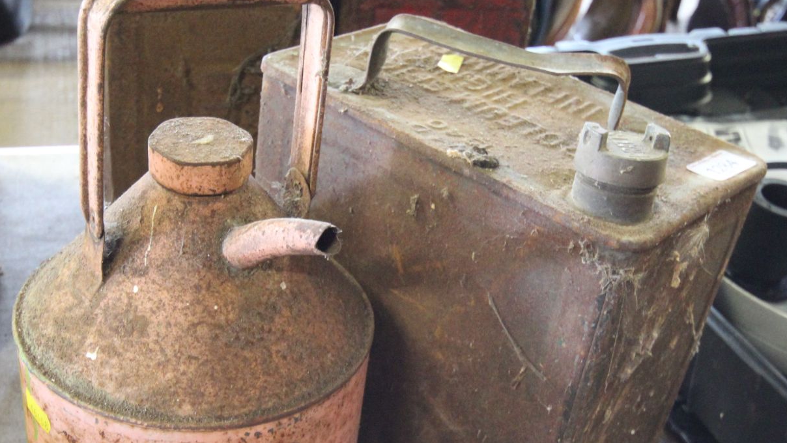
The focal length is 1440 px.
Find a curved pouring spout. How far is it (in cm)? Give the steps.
Location: (279, 240)
Edges: (221, 247), (340, 234)
Apparent span = sqrt((340 - 221)^2 + (247 - 234)^2) = 120 px
Real span ≈ 5.4 cm
Distance from the camera = focal length * real span / apparent span = 1440 * 5.4 / 120 = 64.8 cm
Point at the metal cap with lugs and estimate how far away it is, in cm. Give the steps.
Location: (619, 172)
Edges: (590, 214), (653, 123)
Apparent span = sqrt((653 - 590)^2 + (214 - 123)^2) = 111 px
Real span ≈ 5.1 cm
Distance from the camera = focal length * real span / apparent span = 1440 * 5.1 / 111 = 66.2 cm
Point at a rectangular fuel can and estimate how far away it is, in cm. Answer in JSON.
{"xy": [506, 301], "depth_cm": 72.7}
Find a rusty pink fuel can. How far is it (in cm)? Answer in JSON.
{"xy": [193, 383], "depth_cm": 66.6}
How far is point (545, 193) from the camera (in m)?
0.693
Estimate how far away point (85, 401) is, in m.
0.668
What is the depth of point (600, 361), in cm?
70.4
